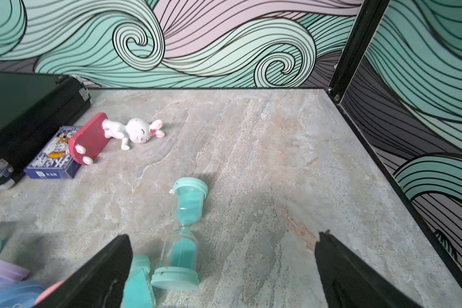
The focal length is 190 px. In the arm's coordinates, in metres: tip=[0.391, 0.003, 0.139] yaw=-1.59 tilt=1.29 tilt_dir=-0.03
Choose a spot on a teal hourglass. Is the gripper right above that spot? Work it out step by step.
Teal hourglass: at (185, 233)
Where the gripper would land: (216, 301)
Gap right in the image ≈ -0.036 m
Gap up in the image ≈ 0.050 m
Image right, in the arm's axes = (cos(yaw), sin(yaw)) = (cos(-1.59), sin(-1.59)) = (-0.019, -1.000)
Image up, in the arm's axes = (-sin(yaw), cos(yaw)) = (1.000, -0.019)
Move = gap right × image right + gap up × image up = -0.036 × (-0.019, -1.000) + 0.050 × (1.000, -0.019) = (0.051, 0.035) m
Goal = tip + move = (0.391, 0.003) + (0.051, 0.035) = (0.442, 0.038) m
Length of the move = √(0.051² + 0.035²) = 0.062 m
Lined up (within 0.02 m)? 0.062 ≥ 0.02, so no
